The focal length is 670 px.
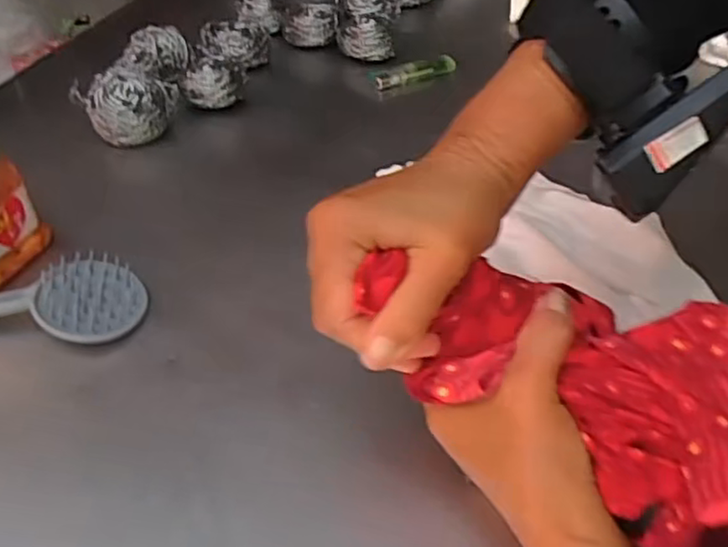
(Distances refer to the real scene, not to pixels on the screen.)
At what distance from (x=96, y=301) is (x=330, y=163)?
0.214 metres

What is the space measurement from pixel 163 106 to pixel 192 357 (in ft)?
0.876

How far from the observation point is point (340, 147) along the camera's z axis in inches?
22.28

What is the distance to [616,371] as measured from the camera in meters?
0.283

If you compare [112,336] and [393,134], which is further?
[393,134]

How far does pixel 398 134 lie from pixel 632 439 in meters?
0.363

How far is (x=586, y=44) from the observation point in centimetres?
26.5

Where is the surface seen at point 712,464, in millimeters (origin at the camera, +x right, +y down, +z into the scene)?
(130, 71, 249)

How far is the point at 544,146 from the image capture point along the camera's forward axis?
0.277 meters

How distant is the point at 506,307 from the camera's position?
11.43 inches

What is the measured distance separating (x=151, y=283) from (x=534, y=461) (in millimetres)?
292

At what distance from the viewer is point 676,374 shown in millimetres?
271

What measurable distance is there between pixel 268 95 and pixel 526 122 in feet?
1.379

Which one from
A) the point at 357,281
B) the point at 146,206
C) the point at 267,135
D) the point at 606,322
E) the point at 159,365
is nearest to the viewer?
the point at 357,281

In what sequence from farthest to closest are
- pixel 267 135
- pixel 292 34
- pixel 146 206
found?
pixel 292 34 → pixel 267 135 → pixel 146 206

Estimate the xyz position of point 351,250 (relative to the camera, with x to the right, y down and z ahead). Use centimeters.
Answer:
(-0.5, -0.9, 26.1)

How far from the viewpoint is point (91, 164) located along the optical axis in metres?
0.569

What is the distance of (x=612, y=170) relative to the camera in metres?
0.282

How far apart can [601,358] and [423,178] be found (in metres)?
0.110

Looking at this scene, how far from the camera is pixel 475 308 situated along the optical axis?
283 millimetres

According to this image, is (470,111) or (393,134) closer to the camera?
(470,111)

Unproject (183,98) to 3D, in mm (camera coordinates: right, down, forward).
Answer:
(-162, -157, 602)

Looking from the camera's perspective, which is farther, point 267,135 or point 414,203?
point 267,135
